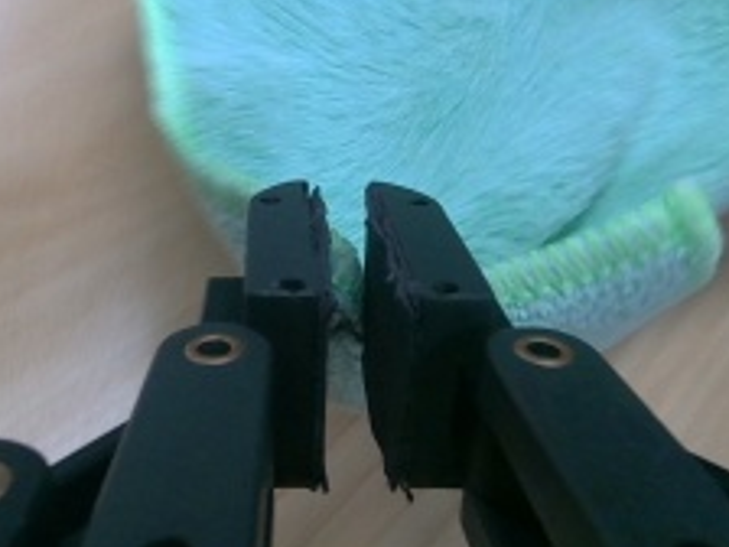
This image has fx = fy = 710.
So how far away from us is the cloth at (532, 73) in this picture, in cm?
around 20.6 centimeters
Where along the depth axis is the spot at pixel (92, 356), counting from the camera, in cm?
around 16.5 centimeters
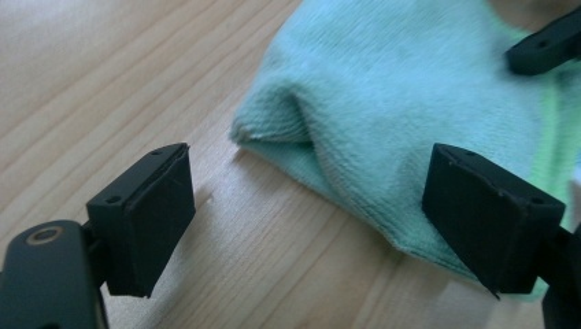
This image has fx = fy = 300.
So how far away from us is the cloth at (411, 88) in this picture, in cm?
around 10.6 centimeters
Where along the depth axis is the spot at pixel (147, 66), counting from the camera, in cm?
around 12.9 centimeters
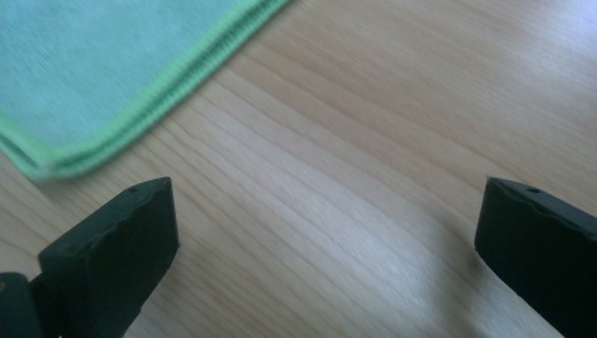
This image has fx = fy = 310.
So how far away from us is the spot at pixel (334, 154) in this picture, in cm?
around 11.7 centimeters
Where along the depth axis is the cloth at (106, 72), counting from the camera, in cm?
around 13.4 centimeters
